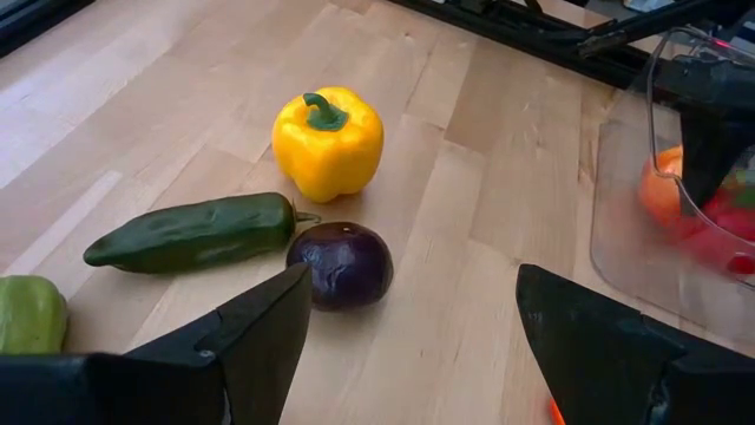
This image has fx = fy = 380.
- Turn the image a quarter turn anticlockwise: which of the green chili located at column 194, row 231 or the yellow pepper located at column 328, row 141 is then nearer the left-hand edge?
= the yellow pepper
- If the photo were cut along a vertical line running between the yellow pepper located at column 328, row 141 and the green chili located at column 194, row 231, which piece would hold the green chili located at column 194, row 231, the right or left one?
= left
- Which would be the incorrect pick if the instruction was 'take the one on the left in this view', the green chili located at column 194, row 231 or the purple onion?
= the purple onion
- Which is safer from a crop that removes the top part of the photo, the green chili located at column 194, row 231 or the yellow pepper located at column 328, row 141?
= the green chili
